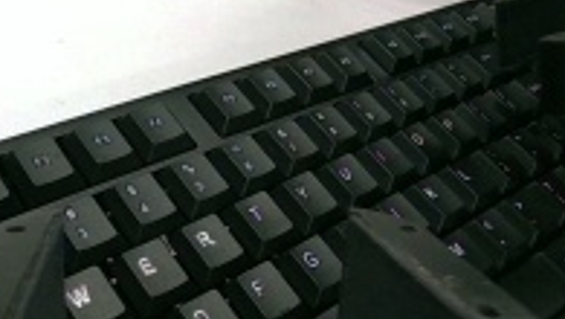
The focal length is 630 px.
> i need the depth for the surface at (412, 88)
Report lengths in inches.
9.7 inches, roughly.
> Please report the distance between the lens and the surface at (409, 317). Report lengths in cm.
I'd estimate 8.5 centimeters.
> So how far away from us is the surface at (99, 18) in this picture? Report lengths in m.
It's about 0.244 meters away.
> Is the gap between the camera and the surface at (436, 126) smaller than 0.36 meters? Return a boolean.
true
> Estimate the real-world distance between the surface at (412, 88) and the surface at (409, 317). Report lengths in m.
Around 0.170 meters.
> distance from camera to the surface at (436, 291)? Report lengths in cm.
8.0 centimeters, roughly.
